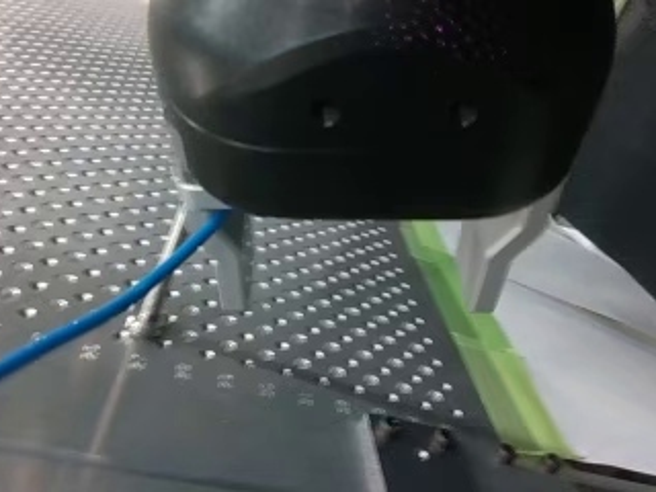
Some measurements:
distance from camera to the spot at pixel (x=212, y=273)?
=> Depth: 34.7 centimeters.
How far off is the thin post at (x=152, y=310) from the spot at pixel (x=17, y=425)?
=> About 7.9 centimeters apart.
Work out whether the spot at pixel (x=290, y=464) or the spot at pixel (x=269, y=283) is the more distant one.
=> The spot at pixel (x=269, y=283) is deeper.
